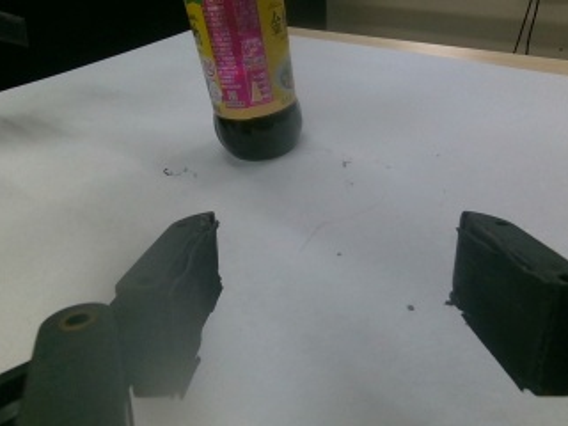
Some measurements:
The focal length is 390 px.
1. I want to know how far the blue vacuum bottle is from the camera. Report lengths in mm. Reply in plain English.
I don't see the blue vacuum bottle anywhere in the frame.
2. Give me the depth of the bottle. Report lengths in mm. Reply in plain English.
Depth: 242 mm.
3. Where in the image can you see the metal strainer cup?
I can't answer that: there isn't a metal strainer cup in the photo.
